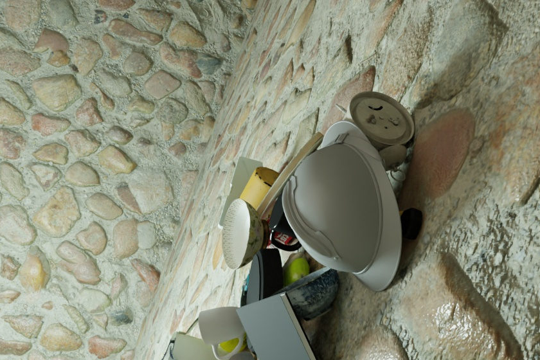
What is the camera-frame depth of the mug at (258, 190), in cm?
135.8
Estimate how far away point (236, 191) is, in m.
1.427
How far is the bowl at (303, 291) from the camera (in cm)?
91.7
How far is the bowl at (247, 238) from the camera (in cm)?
120.3
